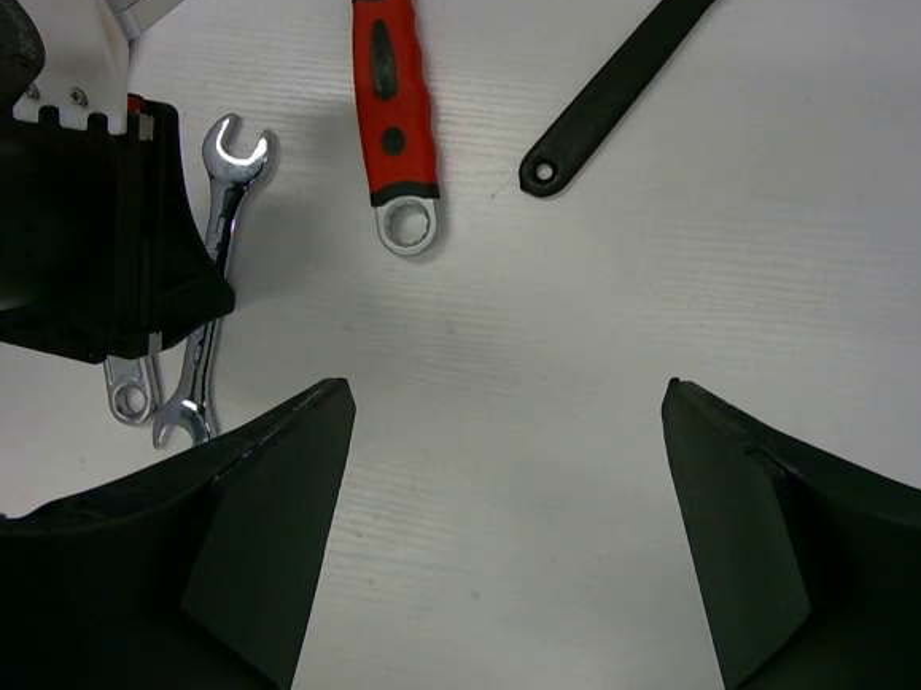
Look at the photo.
### If you cut the photo vertically between the chrome open-end wrench located at (188, 412) and the red-handled adjustable wrench located at (390, 89), would the red-handled adjustable wrench located at (390, 89) be on the right-hand piece?
[A] yes
[B] no
A

### If the screen darkens row by row starting at the top, which of the red-handled adjustable wrench located at (390, 89) or the chrome open-end wrench located at (188, 412) goes dark first?
[A] the red-handled adjustable wrench
[B] the chrome open-end wrench
A

### Which of the two gets the larger horizontal pixel coordinate, the red-handled adjustable wrench located at (390, 89) or the chrome open-end wrench located at (188, 412)?
[A] the red-handled adjustable wrench
[B] the chrome open-end wrench
A

